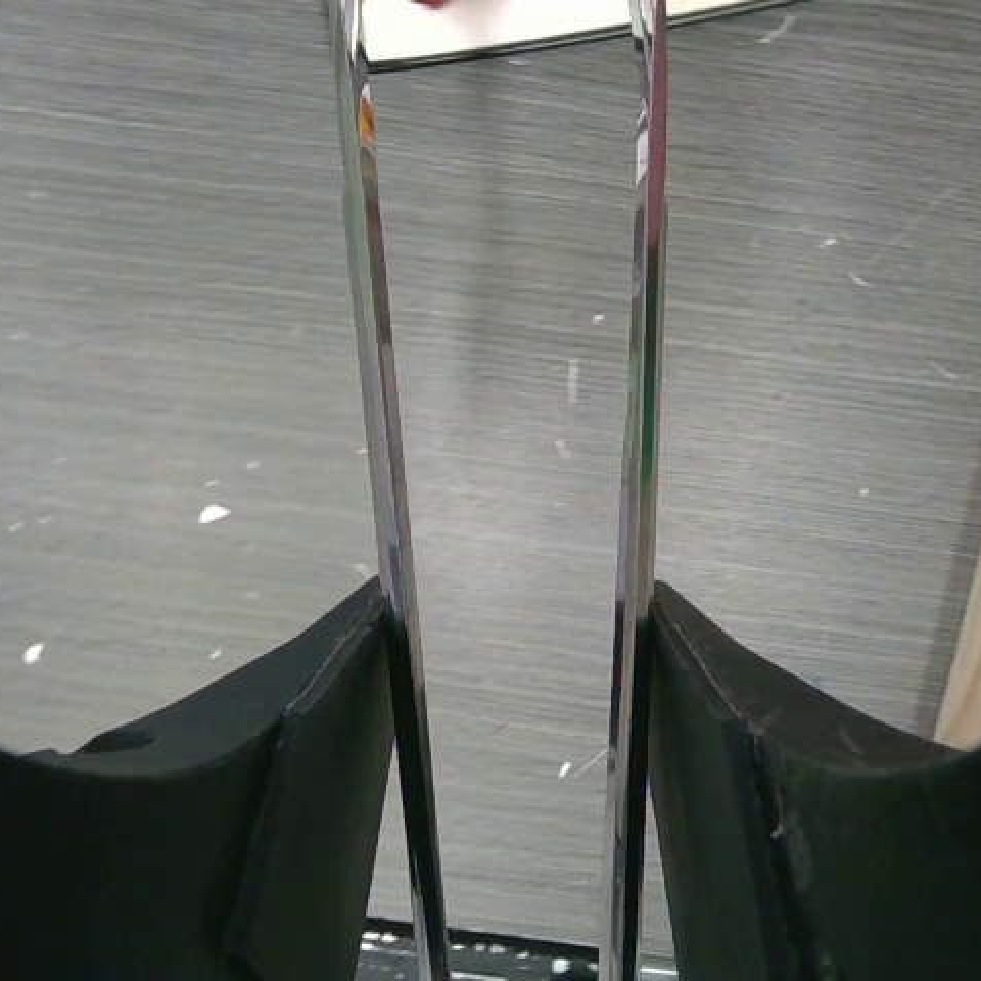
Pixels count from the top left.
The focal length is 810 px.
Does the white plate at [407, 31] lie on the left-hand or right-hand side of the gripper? Hmm, left.
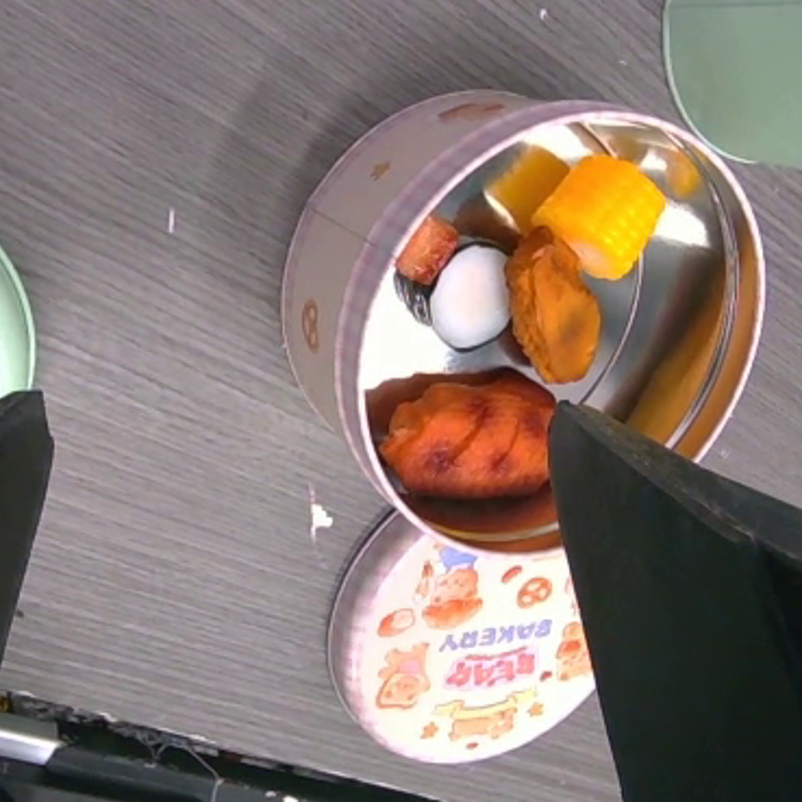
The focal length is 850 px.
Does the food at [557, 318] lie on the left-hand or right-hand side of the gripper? Hmm, right.
